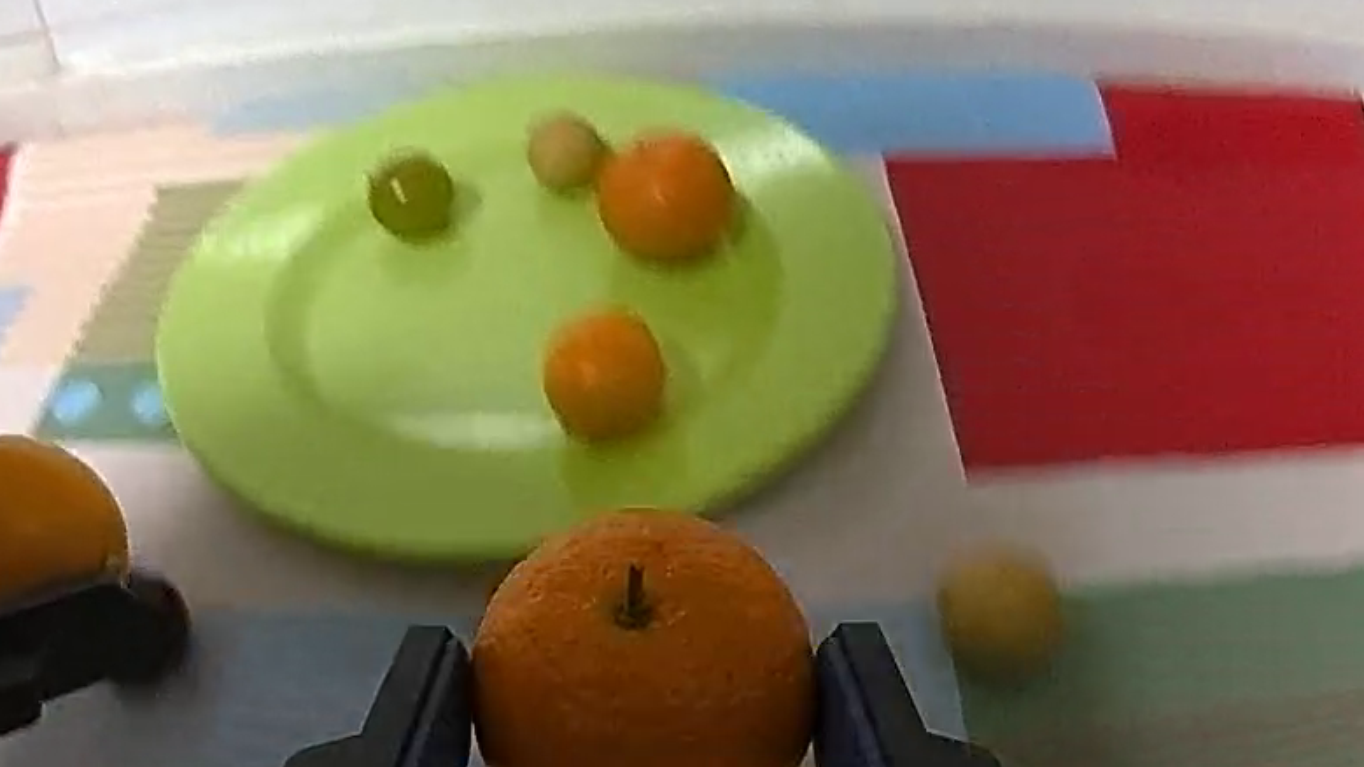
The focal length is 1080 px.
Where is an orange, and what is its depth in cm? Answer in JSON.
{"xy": [639, 657], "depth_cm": 10.4}
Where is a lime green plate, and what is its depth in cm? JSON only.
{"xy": [347, 372], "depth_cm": 30.1}
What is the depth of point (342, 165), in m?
0.363
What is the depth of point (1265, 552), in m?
0.238
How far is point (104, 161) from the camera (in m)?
0.393
